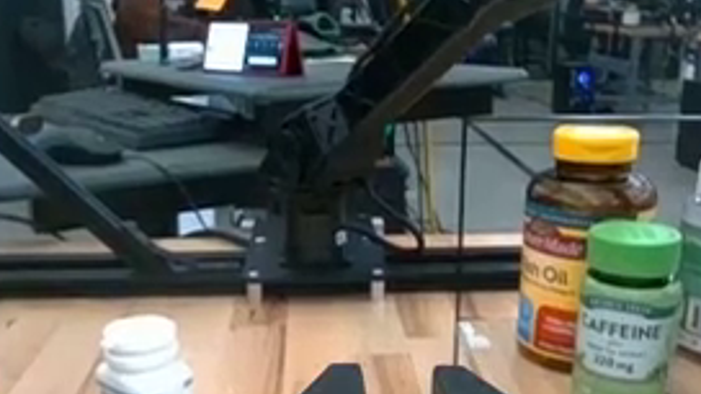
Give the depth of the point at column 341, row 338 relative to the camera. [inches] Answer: Approximately 25.3 inches.
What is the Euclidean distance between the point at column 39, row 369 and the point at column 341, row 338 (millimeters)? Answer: Roughly 225 millimeters in a straight line.
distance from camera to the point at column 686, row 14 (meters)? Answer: It's about 4.711 meters away.
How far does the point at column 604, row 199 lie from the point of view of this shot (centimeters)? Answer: About 45.8 centimeters.
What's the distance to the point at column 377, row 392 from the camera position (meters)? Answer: Maybe 0.553 meters.
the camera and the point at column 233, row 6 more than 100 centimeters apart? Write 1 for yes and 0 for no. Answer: 1
